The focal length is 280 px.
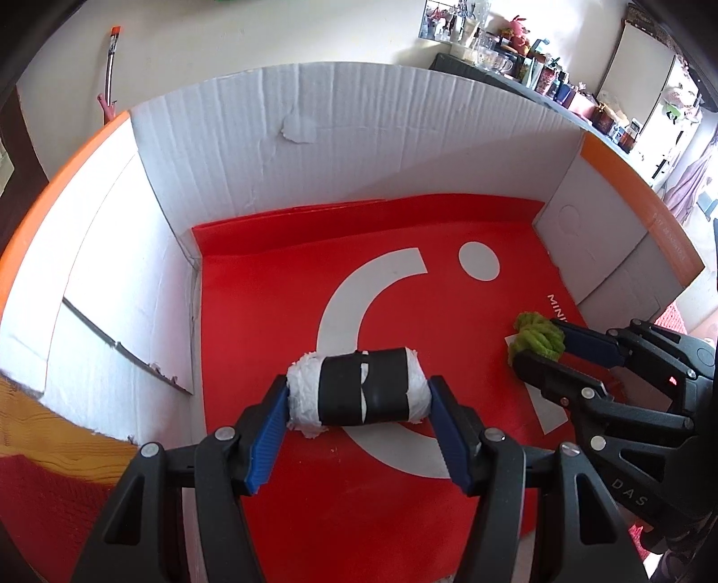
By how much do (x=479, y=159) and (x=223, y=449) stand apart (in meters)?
0.194

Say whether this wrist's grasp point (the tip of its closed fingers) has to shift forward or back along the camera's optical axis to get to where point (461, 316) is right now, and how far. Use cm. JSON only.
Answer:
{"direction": "forward", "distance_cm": 2.4}

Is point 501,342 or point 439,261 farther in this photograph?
point 439,261

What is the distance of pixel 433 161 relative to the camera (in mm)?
141

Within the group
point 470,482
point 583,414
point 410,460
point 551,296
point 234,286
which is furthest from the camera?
point 551,296

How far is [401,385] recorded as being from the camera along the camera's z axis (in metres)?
0.107

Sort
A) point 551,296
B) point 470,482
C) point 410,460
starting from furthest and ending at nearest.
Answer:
point 551,296, point 410,460, point 470,482

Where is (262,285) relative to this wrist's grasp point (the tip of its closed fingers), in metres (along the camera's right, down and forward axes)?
(-0.055, -0.049, 0.018)

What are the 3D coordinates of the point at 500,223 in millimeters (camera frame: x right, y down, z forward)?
(113, -71, 192)

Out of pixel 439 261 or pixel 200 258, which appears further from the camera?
pixel 439 261

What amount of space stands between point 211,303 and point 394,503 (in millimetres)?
140

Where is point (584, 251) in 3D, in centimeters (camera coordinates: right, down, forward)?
(17.2, -4.6, 15.6)

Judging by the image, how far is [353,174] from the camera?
0.138 metres

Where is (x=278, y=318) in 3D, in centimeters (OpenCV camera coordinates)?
(-4.3, 0.4, 14.0)

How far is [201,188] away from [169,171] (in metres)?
0.021

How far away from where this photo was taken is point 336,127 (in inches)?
4.42

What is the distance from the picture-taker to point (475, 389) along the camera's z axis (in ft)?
0.434

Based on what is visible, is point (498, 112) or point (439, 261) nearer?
point (498, 112)

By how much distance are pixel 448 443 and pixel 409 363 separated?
39 mm

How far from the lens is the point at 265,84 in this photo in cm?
8.3

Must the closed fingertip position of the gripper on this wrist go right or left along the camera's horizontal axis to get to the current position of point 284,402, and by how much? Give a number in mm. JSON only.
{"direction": "left", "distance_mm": 29}

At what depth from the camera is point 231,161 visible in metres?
0.109

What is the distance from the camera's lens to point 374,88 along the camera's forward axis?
0.099 meters

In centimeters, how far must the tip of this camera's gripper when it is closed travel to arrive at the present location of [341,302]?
4.5

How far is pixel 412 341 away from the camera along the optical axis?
0.144 m

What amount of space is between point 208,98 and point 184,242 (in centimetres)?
8.5

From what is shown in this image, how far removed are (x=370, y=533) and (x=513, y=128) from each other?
0.232m
